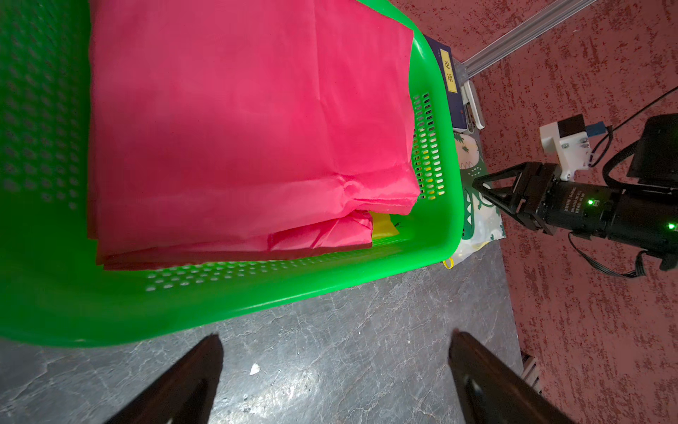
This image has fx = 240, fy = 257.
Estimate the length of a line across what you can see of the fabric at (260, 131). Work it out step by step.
True size ≈ 25.6 cm
Edge pixels: (90, 131), (413, 131)
Size in the image = 413 − 90 = 323 px
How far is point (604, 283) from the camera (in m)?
0.491
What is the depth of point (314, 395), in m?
0.245
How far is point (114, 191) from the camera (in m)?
0.121
